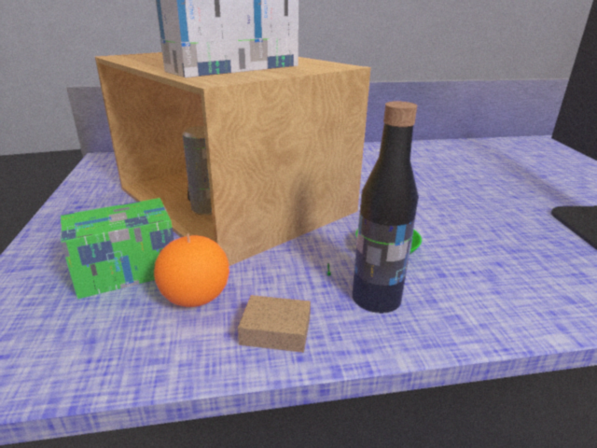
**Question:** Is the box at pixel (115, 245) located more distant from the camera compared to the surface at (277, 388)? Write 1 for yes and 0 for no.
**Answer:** 1

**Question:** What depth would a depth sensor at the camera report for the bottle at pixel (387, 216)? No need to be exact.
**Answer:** 424 mm.

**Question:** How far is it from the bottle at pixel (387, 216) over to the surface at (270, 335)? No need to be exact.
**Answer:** 170 mm.

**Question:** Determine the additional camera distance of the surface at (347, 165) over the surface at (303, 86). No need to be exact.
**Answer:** 117 mm.

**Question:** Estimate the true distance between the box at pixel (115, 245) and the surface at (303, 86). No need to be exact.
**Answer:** 303 mm.

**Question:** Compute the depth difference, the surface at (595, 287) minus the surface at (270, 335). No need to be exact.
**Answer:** 112 mm.

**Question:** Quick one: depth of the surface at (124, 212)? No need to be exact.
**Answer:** 524 mm.

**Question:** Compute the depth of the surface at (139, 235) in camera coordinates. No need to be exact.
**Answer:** 498 mm.

